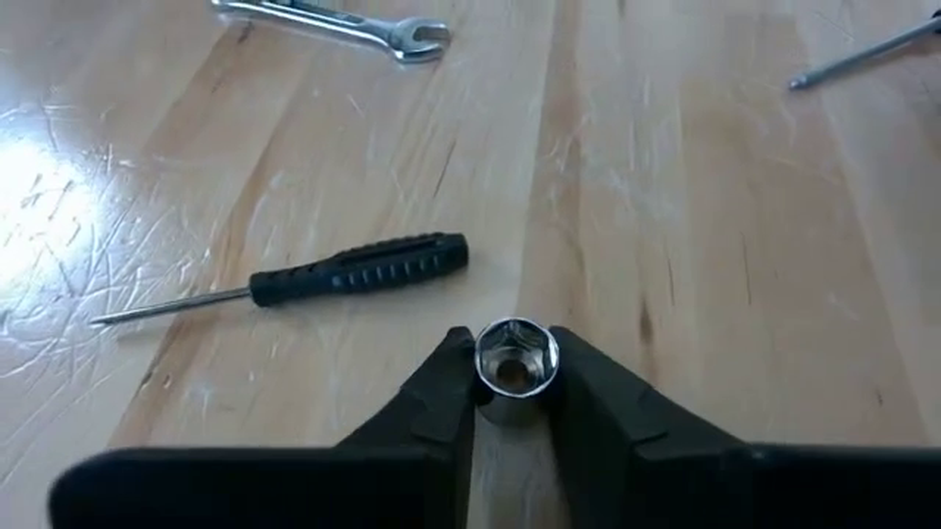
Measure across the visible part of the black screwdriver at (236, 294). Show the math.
Real span ~ 9.7 cm
Opposite edges: (95, 323), (468, 248)
Span in the image = sqrt((468 - 95)**2 + (323 - 248)**2) = 380 px
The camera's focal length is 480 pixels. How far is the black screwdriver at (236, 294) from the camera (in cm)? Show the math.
Depth = focal length * real span / span in the image = 480 * 9.7 / 380 = 12.3 cm
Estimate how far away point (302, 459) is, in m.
0.035
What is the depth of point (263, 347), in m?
0.114
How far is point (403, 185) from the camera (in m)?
0.138
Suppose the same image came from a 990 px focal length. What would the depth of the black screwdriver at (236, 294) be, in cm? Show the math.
Depth = focal length * real span / span in the image = 990 * 9.7 / 380 = 25.3 cm
